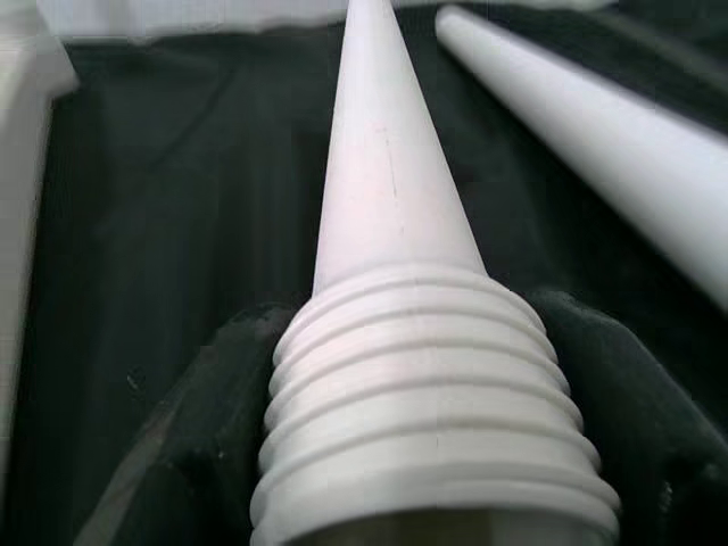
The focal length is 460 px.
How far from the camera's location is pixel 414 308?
62 mm

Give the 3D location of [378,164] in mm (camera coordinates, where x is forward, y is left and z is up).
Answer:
(103, -3, 24)

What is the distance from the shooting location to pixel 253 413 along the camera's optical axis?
0.209 feet

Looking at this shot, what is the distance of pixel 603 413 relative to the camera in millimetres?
63

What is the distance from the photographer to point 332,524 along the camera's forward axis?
5.1 cm

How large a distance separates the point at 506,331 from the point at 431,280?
0.013 metres

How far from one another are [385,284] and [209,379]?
1.12 inches

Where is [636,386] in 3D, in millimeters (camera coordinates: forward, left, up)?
(61, -37, -16)

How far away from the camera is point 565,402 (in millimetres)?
61

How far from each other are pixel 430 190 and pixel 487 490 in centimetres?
6.2

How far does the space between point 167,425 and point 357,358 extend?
2.6cm

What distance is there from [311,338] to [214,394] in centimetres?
1.5

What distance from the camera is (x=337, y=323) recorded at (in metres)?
0.063

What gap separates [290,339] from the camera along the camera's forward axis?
69 millimetres

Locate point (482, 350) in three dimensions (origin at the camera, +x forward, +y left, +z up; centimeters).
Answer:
(6.0, -1.6, -1.1)

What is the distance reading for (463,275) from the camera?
6.8cm

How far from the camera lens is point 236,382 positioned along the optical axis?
0.065 metres
